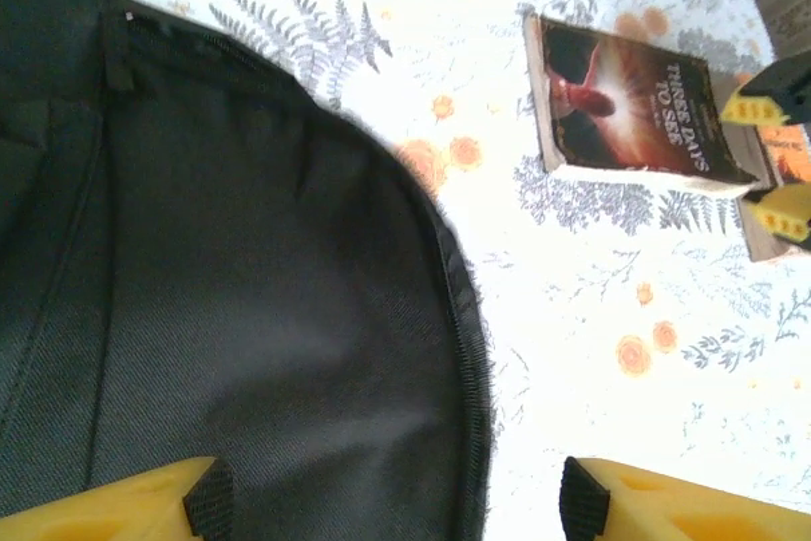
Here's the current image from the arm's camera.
Prompt: The large black fabric backpack located at (202, 271) should sit in the middle of the final image. Adding canvas is not allowed, only trimming: which side, left or right?
Response: right

Prompt: Are both of these false from the camera's view: 'the book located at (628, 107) is right of the gripper' and 'the gripper is left of the book'?
Response: no

Prompt: Fill the blank with left or right so the sentence is incorrect for the camera view: 'The gripper is not to the ___ of the book.'
Response: left

